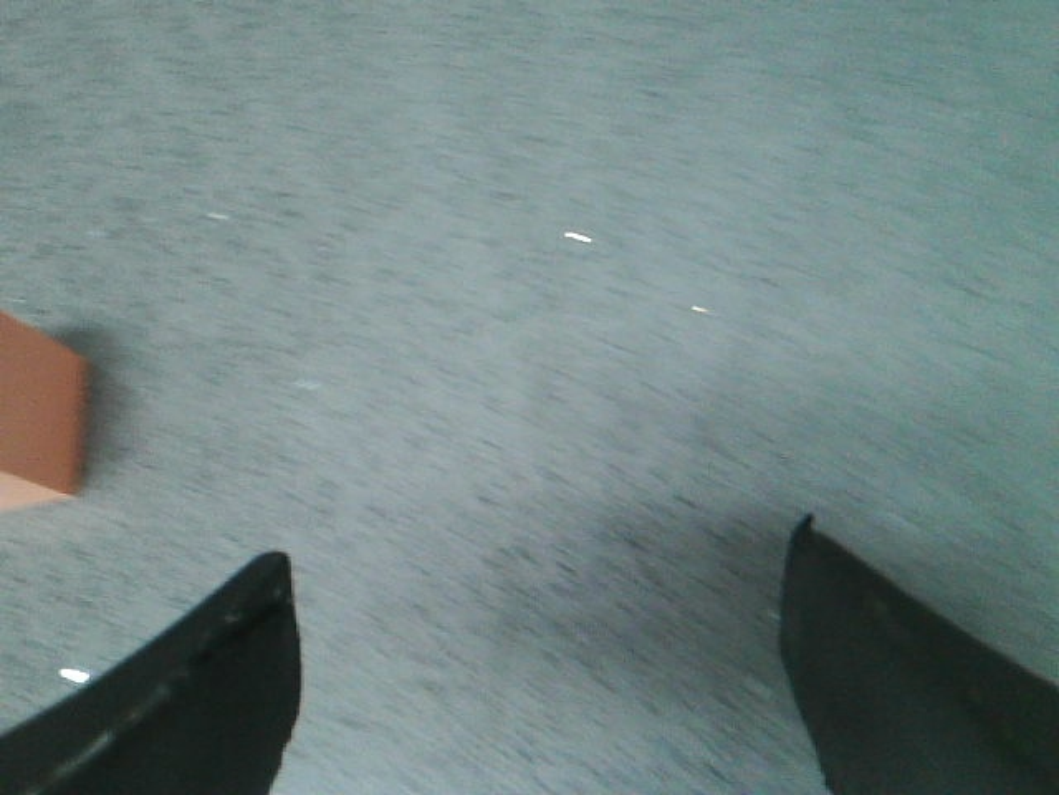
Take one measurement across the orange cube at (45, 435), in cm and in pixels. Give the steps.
Real span ≈ 6.5 cm
Opposite edges: (45, 333), (45, 502)
Span in pixels = 502 − 333 = 169 px
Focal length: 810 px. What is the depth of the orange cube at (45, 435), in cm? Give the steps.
Depth = focal length × real span / span in pixels = 810 × 6.5 / 169 = 31.2 cm
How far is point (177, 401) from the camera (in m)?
0.332
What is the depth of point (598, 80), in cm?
37.3
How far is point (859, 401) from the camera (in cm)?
30.9
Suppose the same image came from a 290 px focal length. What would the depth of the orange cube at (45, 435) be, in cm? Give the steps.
Depth = focal length × real span / span in pixels = 290 × 6.5 / 169 = 11.2 cm
